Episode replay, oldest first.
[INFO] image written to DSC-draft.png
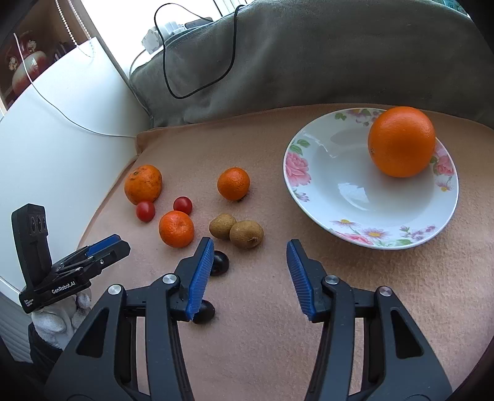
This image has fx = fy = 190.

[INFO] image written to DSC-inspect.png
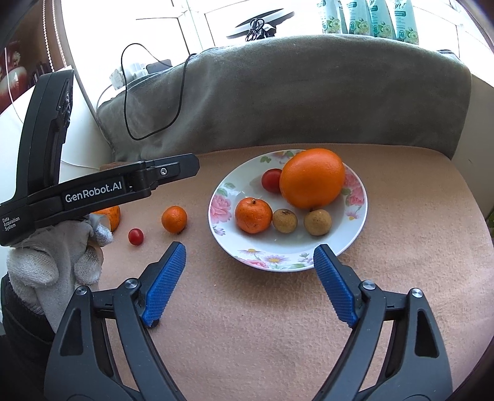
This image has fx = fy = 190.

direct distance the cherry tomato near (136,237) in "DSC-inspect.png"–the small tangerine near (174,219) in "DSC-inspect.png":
0.08 meters
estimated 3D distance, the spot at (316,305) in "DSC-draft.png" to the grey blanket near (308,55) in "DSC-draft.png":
0.26 meters
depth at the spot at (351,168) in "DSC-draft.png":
0.17 meters
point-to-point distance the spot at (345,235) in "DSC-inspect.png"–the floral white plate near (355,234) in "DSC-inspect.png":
0.01 meters
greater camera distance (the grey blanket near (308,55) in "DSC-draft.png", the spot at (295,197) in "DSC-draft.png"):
the grey blanket near (308,55) in "DSC-draft.png"
